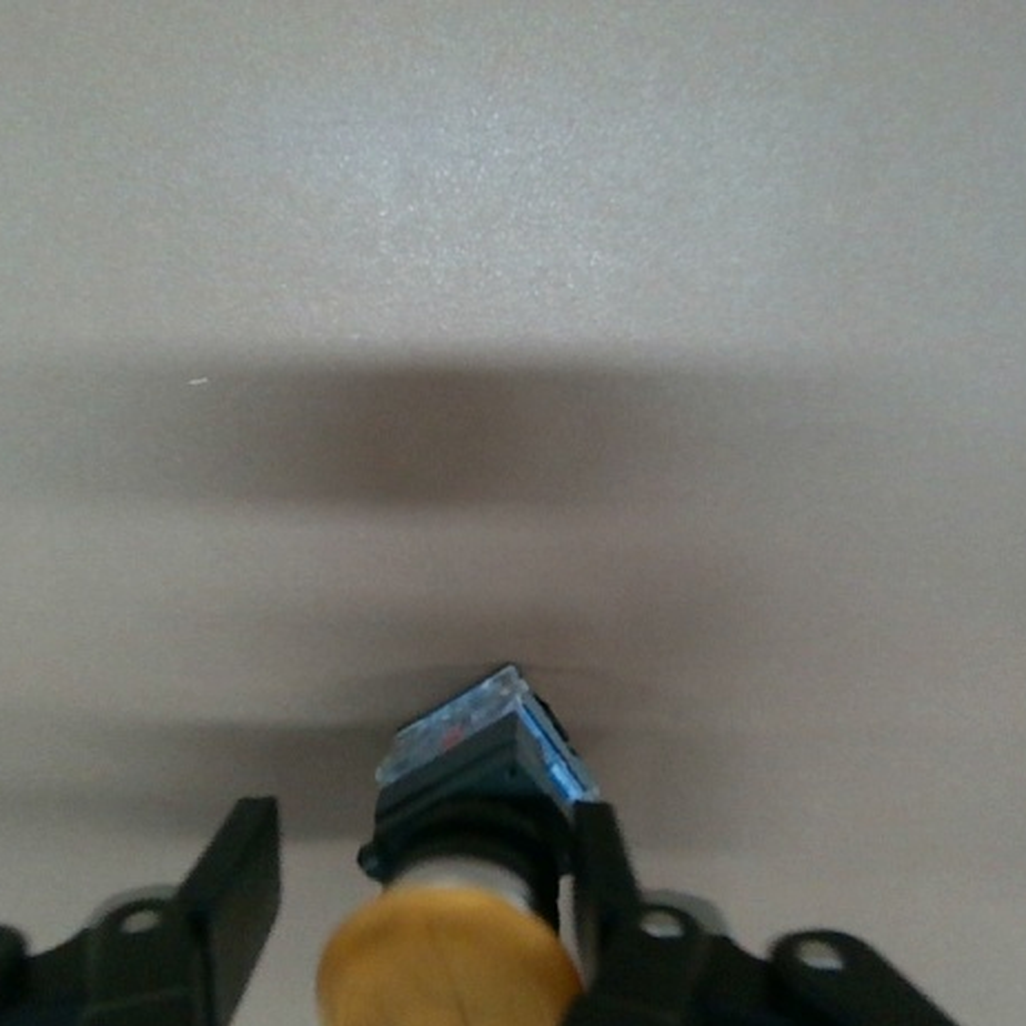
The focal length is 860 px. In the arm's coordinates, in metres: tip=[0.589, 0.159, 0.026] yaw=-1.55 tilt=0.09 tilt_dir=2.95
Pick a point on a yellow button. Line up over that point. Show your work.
Yellow button: pixel (449, 978)
Spot straight below the gripper: (430, 849)
Offset right in the image: about 0.006 m
Offset up in the image: about 0.011 m (measured parallel to the ground, though from here the point appears below the landing spot)
Image right, in the arm's axes = (cos(yaw), sin(yaw)) = (cos(-1.55), sin(-1.55)) = (0.021, -1.000)
Image up, in the arm's axes = (-sin(yaw), cos(yaw)) = (1.000, 0.021)
Move = offset right * image right + offset up * image up = 0.006 * (0.021, -1.000) + 0.011 * (1.000, 0.021) = (0.011, -0.006) m
Target = tip + move = (0.589, 0.159) + (0.011, -0.006) = (0.600, 0.153) m
Length of the move = sqrt(0.011^2 + (-0.006)^2) = 0.013 m
Lined up to begin with (within 0.02 m)? 0.013 < 0.02, so yes
